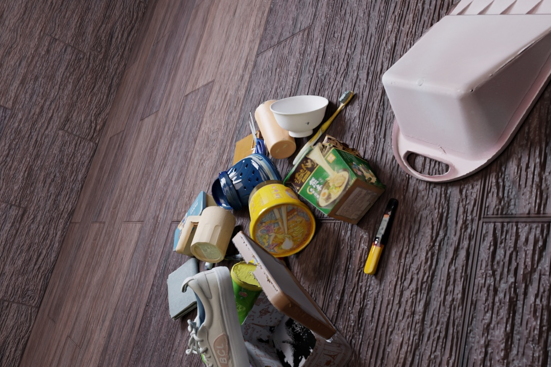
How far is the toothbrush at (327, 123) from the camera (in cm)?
94.0
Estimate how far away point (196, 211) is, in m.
1.170
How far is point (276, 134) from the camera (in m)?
0.993
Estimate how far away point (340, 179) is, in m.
0.720
